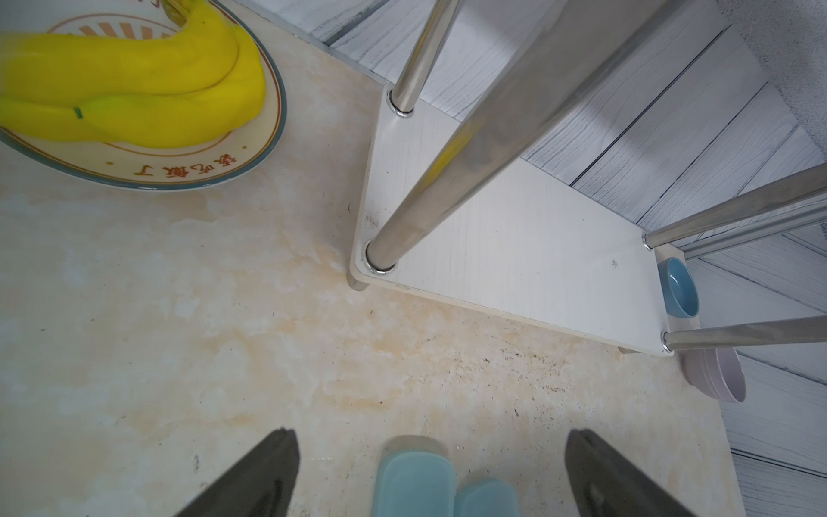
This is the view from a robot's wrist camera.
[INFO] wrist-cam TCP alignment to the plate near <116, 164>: left: 221 mm and up: 60 mm
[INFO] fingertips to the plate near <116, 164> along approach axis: 157 mm
